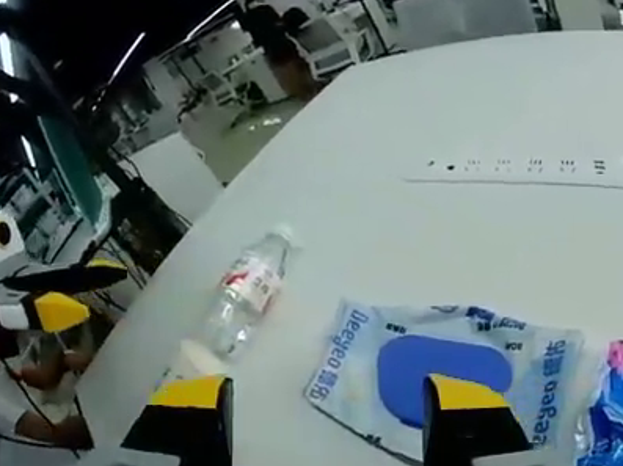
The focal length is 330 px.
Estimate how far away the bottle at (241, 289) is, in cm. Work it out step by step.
Physical span ≈ 6.3 cm
Edge pixels: (222, 278), (269, 306)
Span in the image = sqrt((269 - 222)^2 + (306 - 278)^2) = 55 px
Distance from the camera = focal length * physical span / span in the image = 330 * 6.3 / 55 = 37.8 cm
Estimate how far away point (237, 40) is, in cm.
463.8
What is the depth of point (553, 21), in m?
1.795
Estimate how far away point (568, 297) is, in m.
0.214
